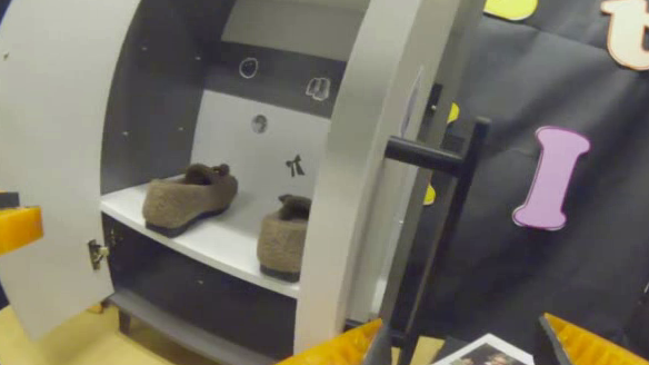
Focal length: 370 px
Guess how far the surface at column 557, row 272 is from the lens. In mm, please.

823 mm

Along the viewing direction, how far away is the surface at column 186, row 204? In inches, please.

19.4 in

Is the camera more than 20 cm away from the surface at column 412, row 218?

yep

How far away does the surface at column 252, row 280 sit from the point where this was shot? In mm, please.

447 mm

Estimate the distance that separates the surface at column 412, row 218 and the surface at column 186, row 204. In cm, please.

32.7 cm

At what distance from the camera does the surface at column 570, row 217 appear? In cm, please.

77.2 cm

